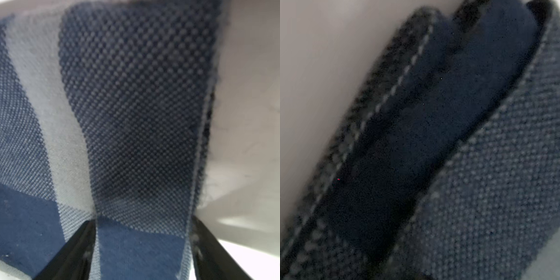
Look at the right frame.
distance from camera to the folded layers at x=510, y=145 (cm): 10.4
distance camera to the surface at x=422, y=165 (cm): 9.0
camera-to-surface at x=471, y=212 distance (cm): 9.9
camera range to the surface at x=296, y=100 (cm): 8.2
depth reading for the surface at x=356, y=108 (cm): 9.1
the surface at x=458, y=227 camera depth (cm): 9.7
